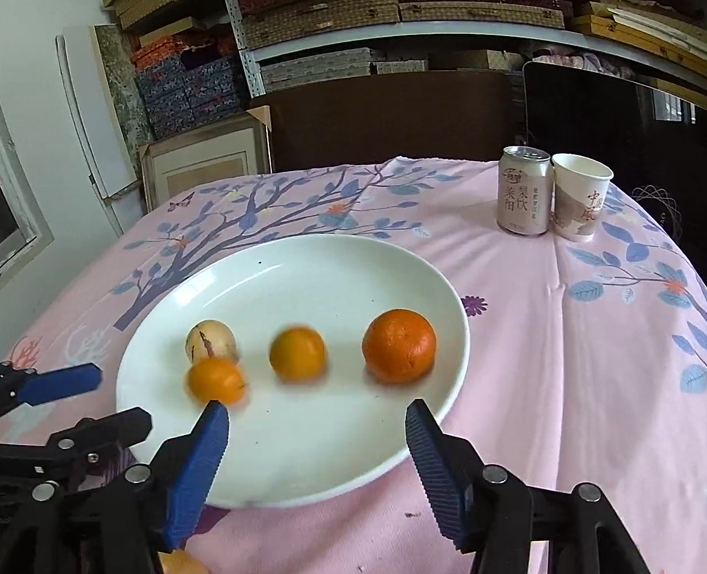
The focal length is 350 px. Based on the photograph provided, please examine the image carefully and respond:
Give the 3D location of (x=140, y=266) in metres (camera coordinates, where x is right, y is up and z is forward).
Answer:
(-0.303, 0.036, 0.430)

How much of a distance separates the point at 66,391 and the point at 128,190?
1.493m

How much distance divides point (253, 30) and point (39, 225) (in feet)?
3.572

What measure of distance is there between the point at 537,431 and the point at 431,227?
0.264 meters

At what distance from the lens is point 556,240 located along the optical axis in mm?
338

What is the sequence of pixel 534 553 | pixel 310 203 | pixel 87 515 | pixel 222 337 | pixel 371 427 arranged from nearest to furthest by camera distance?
pixel 87 515
pixel 534 553
pixel 371 427
pixel 222 337
pixel 310 203

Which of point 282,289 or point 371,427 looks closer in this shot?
point 371,427

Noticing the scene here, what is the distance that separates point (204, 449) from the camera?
86 millimetres

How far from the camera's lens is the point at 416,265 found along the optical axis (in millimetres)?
278

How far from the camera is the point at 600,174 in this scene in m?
0.289

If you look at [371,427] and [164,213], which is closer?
[371,427]

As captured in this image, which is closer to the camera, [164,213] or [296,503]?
[296,503]

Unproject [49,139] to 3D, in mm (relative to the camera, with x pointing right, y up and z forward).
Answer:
(-1145, 619, 866)

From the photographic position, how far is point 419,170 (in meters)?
0.531

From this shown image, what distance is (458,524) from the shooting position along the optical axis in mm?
64

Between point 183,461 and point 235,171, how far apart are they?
1.279 metres

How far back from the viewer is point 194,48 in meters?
1.166

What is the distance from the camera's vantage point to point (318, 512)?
159 millimetres

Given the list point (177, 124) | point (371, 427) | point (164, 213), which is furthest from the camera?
point (177, 124)

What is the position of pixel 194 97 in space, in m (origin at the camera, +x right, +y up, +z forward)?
(-0.649, 0.830, 1.212)

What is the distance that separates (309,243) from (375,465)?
0.229 m

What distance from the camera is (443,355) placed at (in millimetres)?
210

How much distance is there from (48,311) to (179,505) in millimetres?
512
